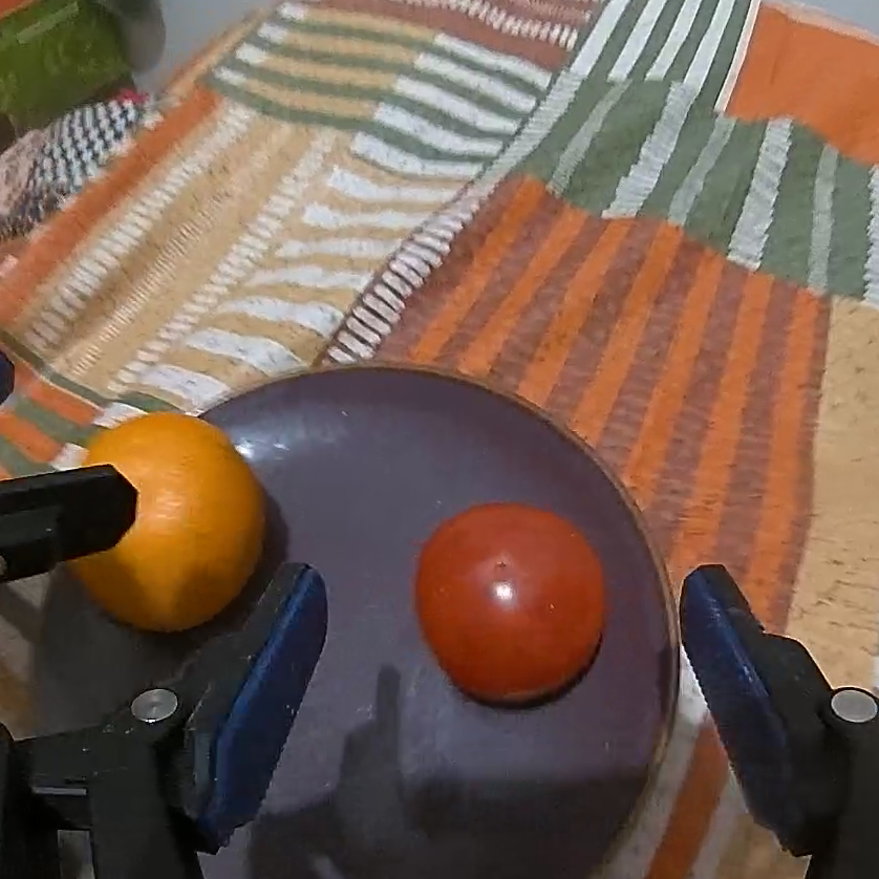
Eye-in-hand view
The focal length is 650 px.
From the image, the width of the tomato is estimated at 2 in.
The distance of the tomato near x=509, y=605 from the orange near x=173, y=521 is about 4 in.
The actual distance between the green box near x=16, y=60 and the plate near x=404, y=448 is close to 55 in.
